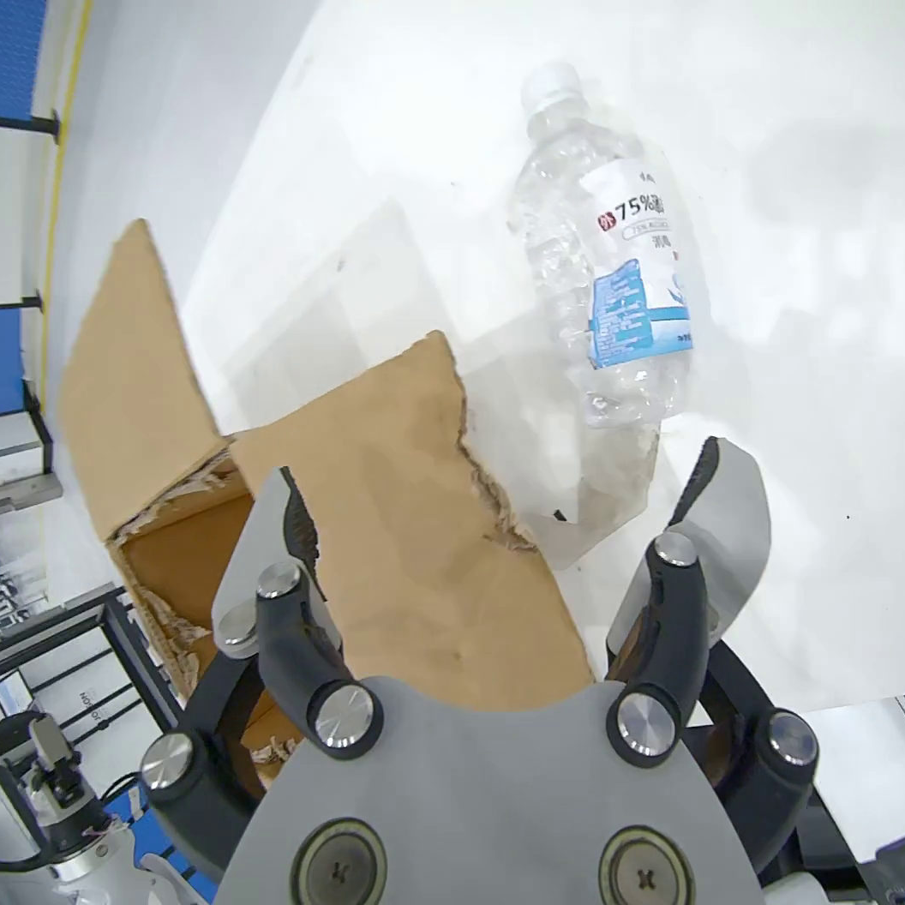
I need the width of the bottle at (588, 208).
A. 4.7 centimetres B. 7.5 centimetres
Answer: B
